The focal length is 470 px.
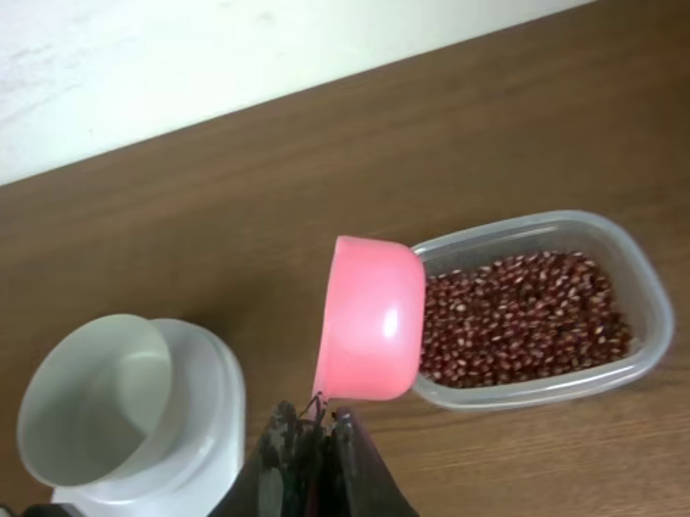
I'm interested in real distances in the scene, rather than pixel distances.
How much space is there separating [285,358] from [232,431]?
0.239 feet

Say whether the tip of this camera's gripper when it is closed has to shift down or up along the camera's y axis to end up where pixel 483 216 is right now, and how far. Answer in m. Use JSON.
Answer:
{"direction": "up", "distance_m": 0.072}

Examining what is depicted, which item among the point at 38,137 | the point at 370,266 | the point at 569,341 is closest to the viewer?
the point at 370,266

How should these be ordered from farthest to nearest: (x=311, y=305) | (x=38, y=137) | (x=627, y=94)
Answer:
(x=38, y=137), (x=627, y=94), (x=311, y=305)

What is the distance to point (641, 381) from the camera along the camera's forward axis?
1.050 ft

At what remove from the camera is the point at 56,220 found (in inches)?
21.89

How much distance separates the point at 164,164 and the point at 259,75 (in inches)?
6.24

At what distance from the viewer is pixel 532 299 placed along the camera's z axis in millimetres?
318

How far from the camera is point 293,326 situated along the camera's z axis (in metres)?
0.402

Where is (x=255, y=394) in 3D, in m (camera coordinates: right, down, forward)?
(-0.074, 0.111, 0.378)

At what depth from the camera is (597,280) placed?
0.315 m

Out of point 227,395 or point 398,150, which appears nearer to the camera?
point 227,395

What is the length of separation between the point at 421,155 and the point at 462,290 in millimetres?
188

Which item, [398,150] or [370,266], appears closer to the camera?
[370,266]

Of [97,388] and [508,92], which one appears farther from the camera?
[508,92]

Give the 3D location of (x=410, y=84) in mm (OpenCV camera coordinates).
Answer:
(74, -199, 534)

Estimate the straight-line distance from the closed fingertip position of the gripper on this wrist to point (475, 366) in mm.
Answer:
229

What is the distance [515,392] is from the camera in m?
0.263

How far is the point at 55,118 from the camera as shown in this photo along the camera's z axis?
55.7 cm

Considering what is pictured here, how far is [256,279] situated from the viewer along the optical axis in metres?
0.439

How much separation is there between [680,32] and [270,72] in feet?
1.414

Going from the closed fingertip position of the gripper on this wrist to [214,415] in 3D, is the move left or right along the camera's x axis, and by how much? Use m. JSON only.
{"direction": "left", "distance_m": 0.091}

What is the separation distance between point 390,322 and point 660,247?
0.354 meters

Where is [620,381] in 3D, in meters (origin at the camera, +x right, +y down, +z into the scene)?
(0.151, 0.068, 0.262)

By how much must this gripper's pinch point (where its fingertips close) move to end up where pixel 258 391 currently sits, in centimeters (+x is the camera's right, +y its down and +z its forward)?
(-6.7, 7.4, 28.4)

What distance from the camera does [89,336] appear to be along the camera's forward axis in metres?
0.348

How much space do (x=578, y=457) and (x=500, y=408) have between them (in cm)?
8.2
